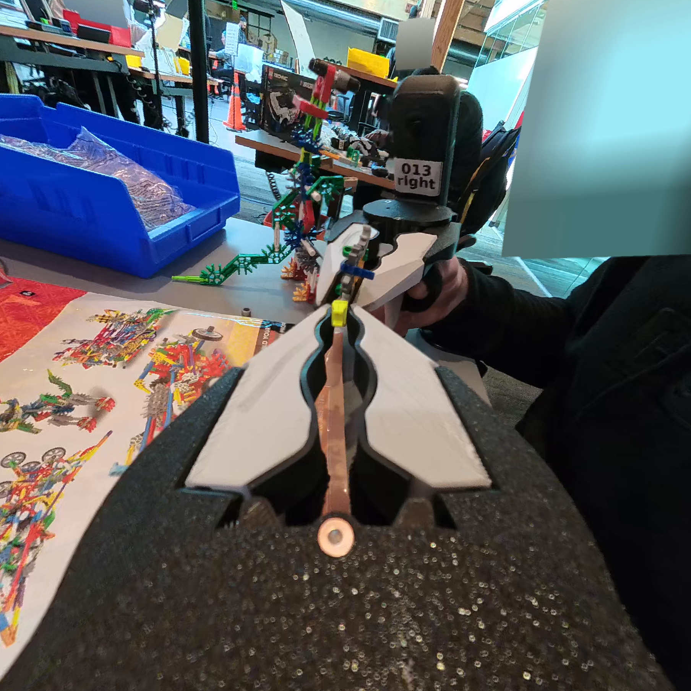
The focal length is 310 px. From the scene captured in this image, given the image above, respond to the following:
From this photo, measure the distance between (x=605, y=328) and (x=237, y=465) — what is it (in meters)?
0.31

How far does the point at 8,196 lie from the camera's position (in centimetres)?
28.0

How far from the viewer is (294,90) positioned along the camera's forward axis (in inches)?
52.15

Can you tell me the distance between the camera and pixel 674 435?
18.9 cm

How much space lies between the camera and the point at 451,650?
0.04 m

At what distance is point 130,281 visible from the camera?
0.32 metres

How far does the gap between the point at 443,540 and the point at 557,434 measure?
0.913 ft

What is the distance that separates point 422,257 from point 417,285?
0.070 ft

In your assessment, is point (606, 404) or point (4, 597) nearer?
point (4, 597)

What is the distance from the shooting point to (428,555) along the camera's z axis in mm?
50

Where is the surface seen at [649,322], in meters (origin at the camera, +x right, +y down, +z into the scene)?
(0.215, -0.017, 0.222)

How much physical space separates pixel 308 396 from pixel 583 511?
0.25 m

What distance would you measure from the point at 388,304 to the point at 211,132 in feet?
17.93

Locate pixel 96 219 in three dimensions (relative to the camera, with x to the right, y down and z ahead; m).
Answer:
(-0.233, -0.119, 0.282)

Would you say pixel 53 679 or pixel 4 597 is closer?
pixel 53 679

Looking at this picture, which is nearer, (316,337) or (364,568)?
(364,568)

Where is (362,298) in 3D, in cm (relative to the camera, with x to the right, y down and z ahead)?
(0.9, -2.7, 17.0)

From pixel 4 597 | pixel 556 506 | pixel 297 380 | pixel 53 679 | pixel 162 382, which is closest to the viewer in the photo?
pixel 53 679

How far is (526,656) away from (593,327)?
0.32 meters

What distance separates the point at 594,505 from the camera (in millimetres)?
220

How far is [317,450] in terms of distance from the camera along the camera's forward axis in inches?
3.04

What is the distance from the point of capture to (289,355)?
100mm

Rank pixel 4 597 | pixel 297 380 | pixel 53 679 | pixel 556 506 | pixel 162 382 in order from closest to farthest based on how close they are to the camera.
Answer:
pixel 53 679, pixel 556 506, pixel 297 380, pixel 4 597, pixel 162 382
